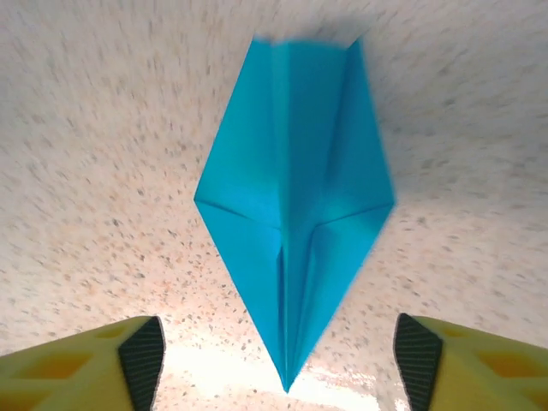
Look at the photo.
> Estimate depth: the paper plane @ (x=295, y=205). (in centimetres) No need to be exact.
From where the picture was taken, the paper plane @ (x=295, y=205) is about 18 cm away.
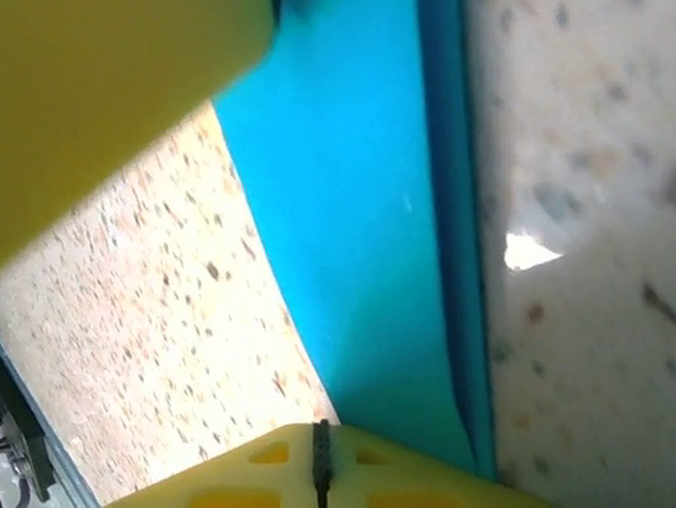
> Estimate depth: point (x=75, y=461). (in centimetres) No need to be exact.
From where the picture was taken, point (x=75, y=461) is about 29 cm away.
